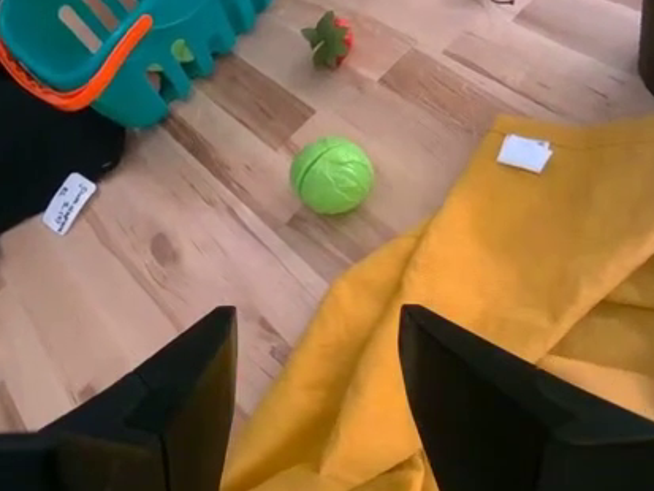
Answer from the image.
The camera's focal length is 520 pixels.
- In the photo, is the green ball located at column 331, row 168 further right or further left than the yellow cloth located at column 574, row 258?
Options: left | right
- left
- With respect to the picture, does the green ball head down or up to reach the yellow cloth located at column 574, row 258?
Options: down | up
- down
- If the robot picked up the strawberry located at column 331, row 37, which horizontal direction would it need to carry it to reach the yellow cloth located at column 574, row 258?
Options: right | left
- right
